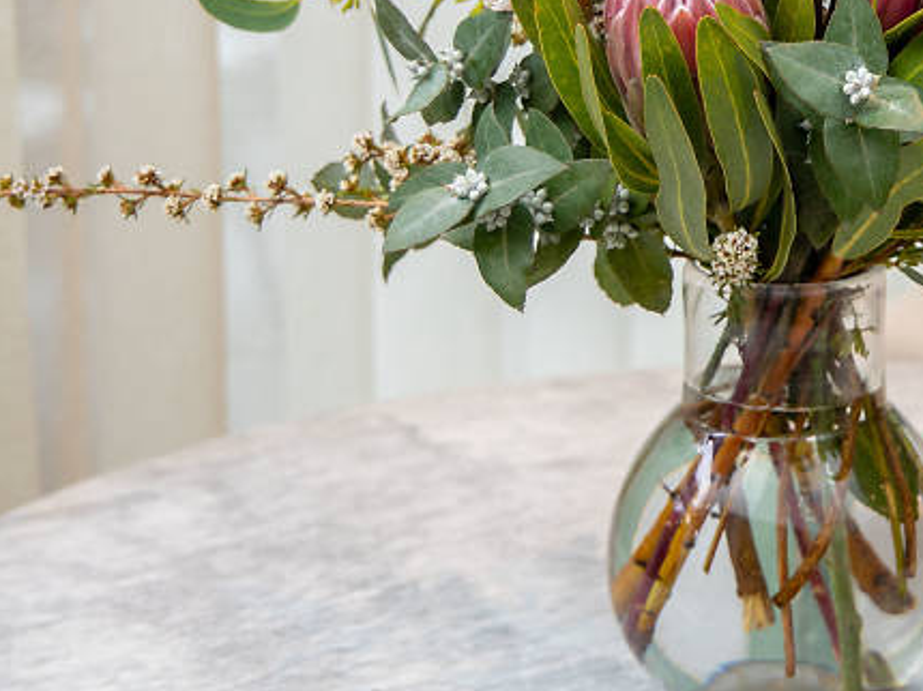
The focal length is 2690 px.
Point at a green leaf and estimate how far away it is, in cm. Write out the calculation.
Position in the image: (733, 116)
Endpoints: (711, 20), (752, 202)
Size in pixels = sqrt((752 - 711)^2 + (202 - 20)^2) = 187 px
True size ≈ 7.4 cm
Distance = focal length * true size / size in pixels = 2690 * 7.4 / 187 = 106.4 cm
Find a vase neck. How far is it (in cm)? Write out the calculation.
Position in the image: (786, 342)
Endpoints: (687, 346), (881, 337)
Size in pixels = sqrt((881 - 687)^2 + (346 - 337)^2) = 194 px
True size ≈ 8.4 cm
Distance = focal length * true size / size in pixels = 2690 * 8.4 / 194 = 116.5 cm
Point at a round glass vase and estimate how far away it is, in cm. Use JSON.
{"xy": [784, 518], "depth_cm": 115.6}
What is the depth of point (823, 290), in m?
1.152
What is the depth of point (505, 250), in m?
1.117
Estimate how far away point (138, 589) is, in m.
1.350
